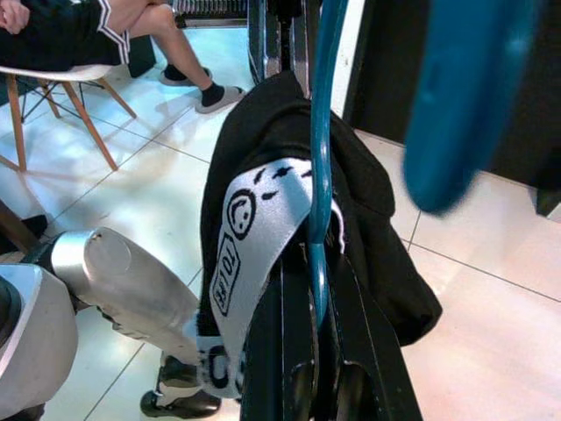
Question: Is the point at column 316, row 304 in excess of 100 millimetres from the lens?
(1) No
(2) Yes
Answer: 1

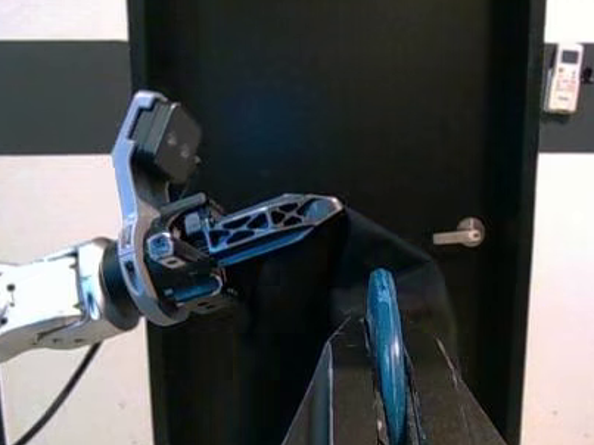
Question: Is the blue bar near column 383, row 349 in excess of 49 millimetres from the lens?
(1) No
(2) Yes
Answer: 2

